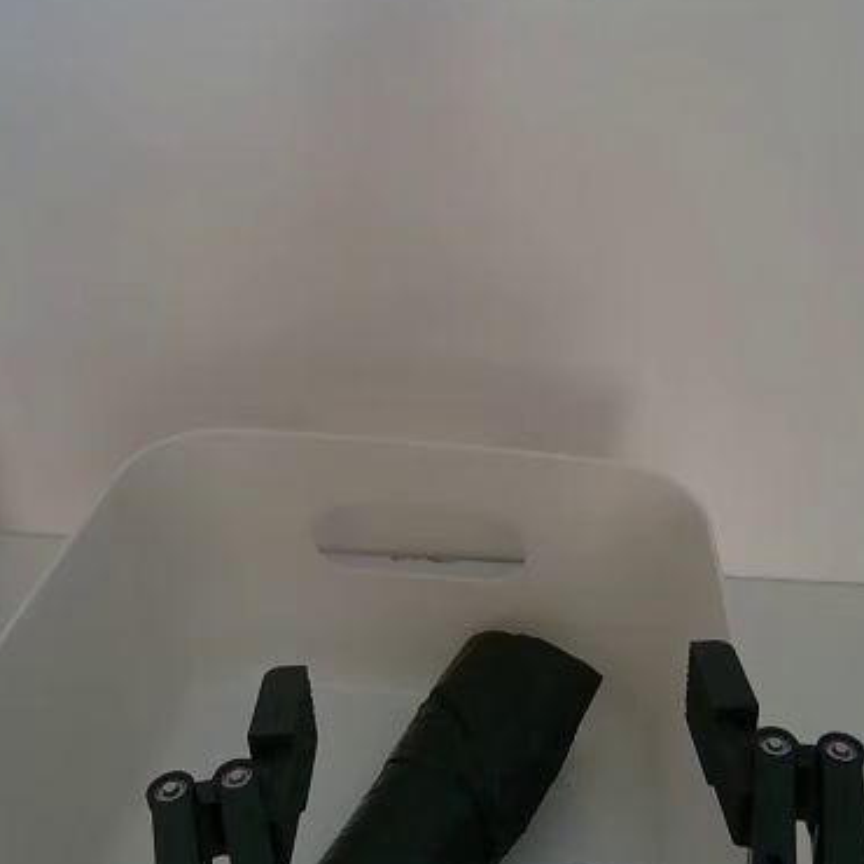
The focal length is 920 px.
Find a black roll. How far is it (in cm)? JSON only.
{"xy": [461, 790], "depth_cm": 28.4}
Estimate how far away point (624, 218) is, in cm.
34.8
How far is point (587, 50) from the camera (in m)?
0.314
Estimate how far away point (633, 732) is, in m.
0.339
